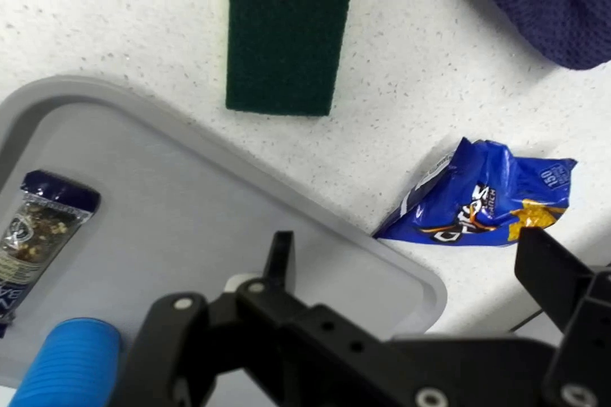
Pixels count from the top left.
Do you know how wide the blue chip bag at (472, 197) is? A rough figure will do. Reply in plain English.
Width-wise, the blue chip bag at (472, 197) comes in at 115 mm.
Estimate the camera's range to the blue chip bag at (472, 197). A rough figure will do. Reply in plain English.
In camera coordinates, the blue chip bag at (472, 197) has a depth of 319 mm.
